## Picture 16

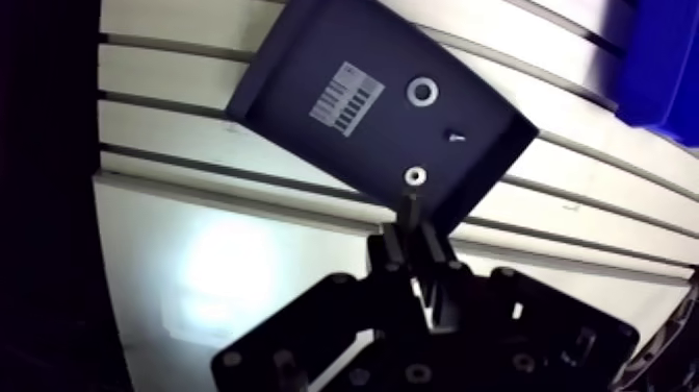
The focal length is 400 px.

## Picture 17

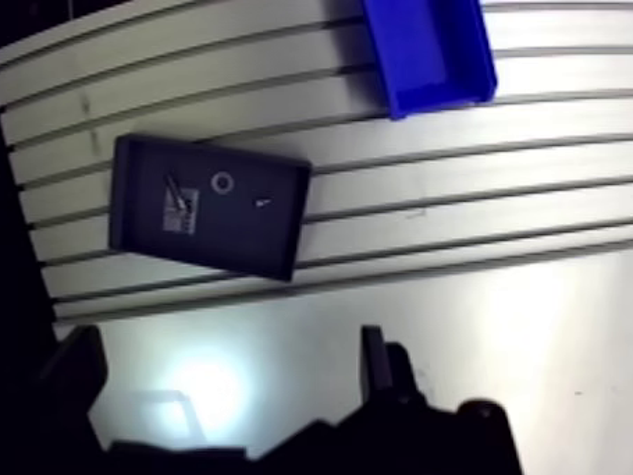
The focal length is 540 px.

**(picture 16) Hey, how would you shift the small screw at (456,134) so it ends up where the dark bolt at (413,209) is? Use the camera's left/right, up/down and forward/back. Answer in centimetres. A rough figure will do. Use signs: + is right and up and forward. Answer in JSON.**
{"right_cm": -7, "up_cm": -6, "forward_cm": -14}

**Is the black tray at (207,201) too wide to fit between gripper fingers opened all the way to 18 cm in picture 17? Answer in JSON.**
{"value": false}

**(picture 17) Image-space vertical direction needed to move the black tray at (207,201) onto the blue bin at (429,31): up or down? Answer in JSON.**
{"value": "up"}

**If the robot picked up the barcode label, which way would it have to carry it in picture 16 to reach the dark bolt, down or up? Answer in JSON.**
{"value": "down"}

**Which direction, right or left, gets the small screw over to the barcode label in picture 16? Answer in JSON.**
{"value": "left"}

